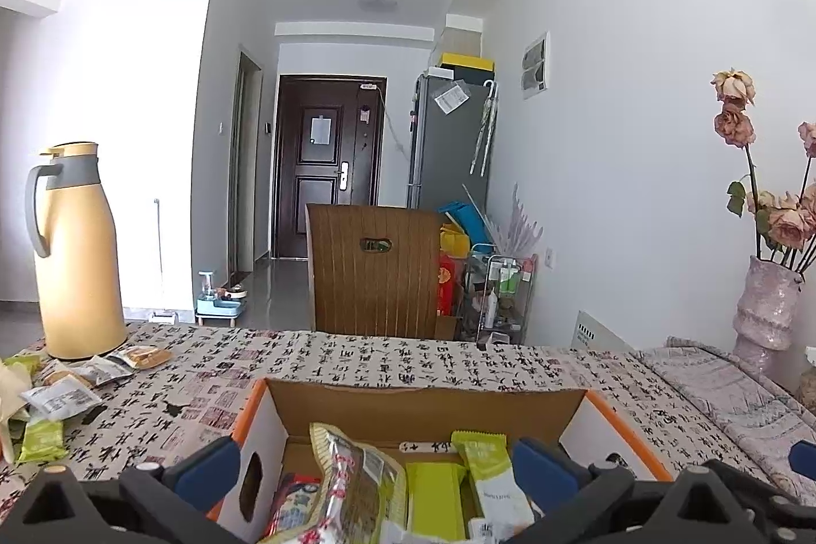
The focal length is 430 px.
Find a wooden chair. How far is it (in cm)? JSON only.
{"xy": [380, 270], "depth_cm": 119.3}
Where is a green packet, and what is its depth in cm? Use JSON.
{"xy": [45, 439], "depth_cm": 31.5}
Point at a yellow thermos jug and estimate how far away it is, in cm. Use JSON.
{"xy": [79, 256], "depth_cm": 47.9}
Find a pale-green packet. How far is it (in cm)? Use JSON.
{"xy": [492, 480], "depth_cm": 33.7}
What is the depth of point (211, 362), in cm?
55.6
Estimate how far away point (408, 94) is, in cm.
410.4
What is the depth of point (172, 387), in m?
0.480
